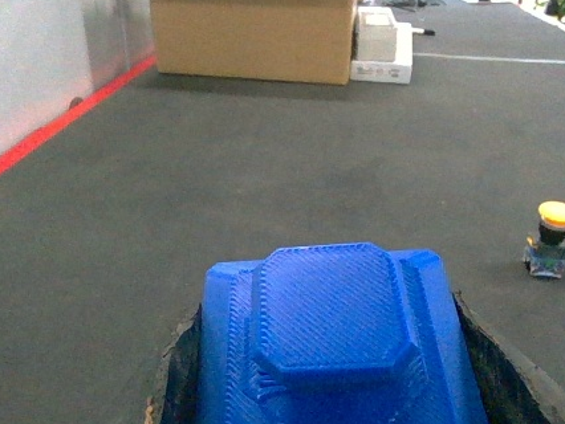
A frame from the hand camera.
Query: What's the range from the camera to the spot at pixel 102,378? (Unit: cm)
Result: 45.9 centimeters.
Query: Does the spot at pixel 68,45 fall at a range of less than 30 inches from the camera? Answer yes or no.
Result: No.
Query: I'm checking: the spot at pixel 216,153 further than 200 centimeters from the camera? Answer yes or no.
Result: No.
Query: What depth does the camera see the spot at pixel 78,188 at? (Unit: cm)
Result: 77.1 centimeters.
